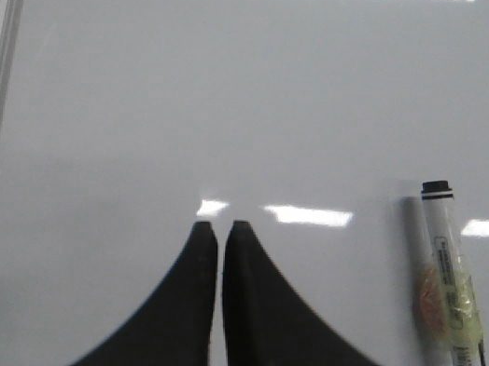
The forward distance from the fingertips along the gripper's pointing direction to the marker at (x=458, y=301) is 8.5 centimeters.
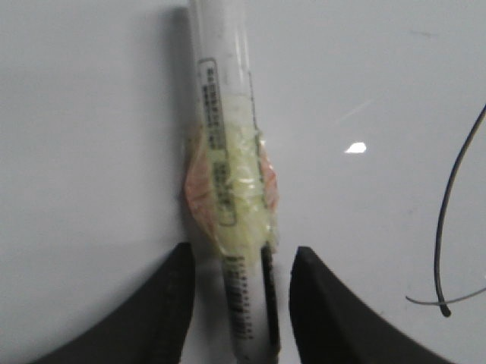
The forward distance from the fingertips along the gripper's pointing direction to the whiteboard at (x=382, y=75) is 4.5 centimeters.
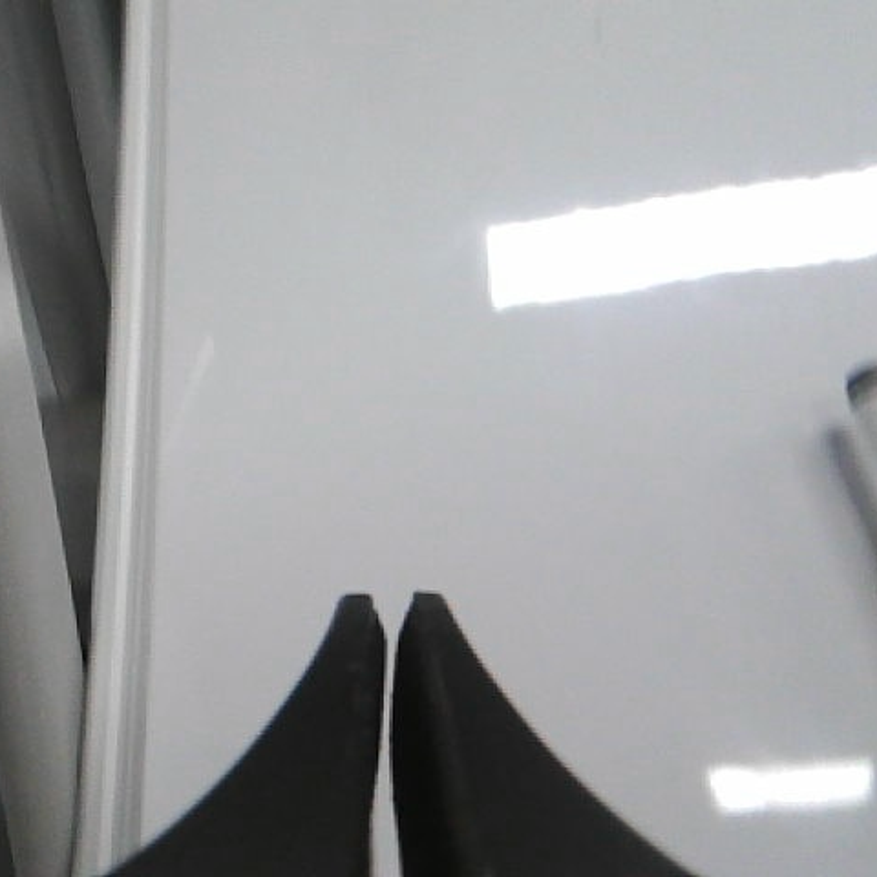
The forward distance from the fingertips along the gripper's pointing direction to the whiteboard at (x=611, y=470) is 17.2 centimeters.
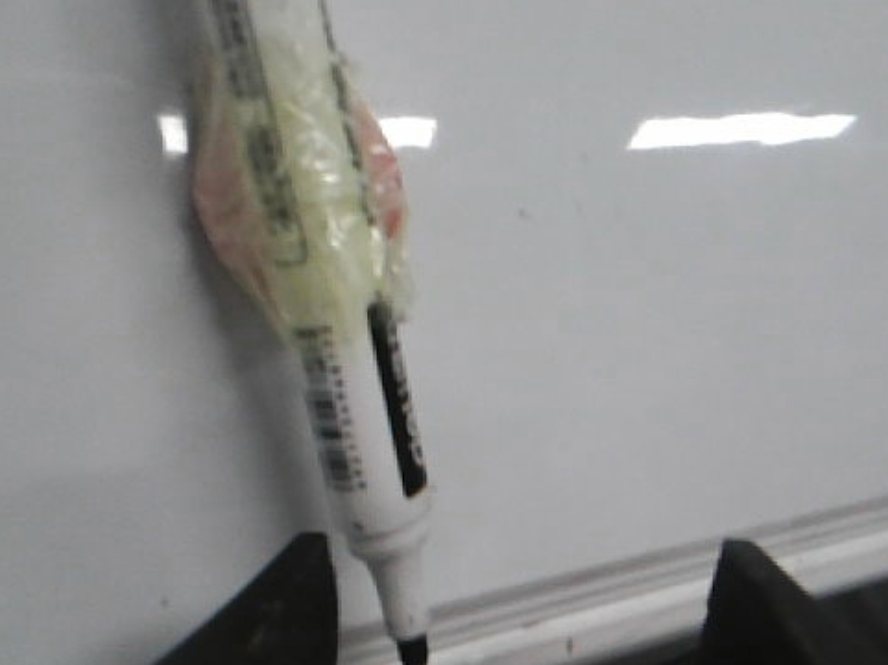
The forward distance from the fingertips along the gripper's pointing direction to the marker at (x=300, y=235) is 1.6 centimeters.
